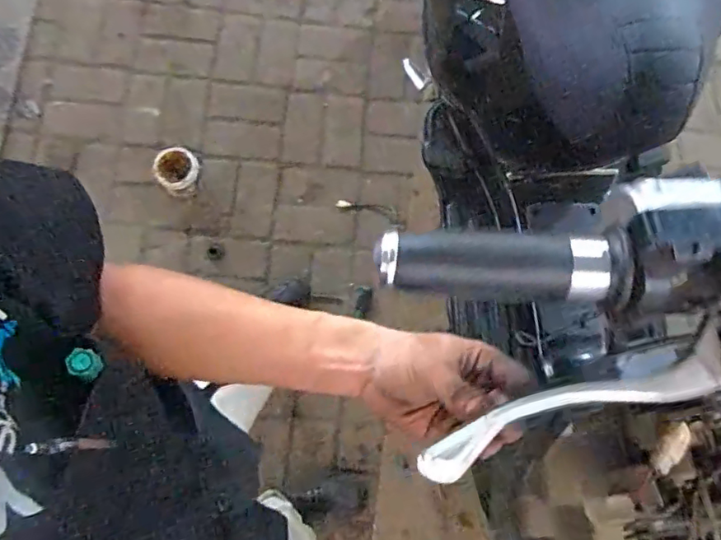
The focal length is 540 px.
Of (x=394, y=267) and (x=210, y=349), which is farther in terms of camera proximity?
(x=210, y=349)

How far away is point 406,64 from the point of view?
43.44 inches

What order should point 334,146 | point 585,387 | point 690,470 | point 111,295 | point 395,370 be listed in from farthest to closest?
1. point 334,146
2. point 690,470
3. point 111,295
4. point 395,370
5. point 585,387

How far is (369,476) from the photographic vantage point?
4.037 feet

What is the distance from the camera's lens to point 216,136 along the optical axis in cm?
142.5

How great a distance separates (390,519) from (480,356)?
1017mm

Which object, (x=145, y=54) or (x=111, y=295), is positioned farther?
(x=145, y=54)

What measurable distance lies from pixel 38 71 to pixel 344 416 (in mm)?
1209

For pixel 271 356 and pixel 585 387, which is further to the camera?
pixel 271 356

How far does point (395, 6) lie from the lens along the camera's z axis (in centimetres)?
148.1

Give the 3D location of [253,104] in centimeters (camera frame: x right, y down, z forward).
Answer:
(-28.3, -43.8, 143.6)

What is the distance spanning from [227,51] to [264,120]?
239mm

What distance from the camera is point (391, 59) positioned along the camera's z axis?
4.755ft

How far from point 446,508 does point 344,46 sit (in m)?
1.208

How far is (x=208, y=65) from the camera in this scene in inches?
57.98

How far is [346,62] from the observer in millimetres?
1461

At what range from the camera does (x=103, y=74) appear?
4.770ft

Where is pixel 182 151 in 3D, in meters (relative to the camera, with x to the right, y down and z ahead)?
(-0.433, -0.288, 1.330)

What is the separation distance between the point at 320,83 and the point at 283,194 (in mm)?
325

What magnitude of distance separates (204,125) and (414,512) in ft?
3.597

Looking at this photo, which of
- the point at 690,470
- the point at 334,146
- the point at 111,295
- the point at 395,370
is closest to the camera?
the point at 395,370

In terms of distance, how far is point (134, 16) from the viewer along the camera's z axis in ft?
4.901

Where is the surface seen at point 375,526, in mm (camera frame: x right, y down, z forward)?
(34, 581, 1211)
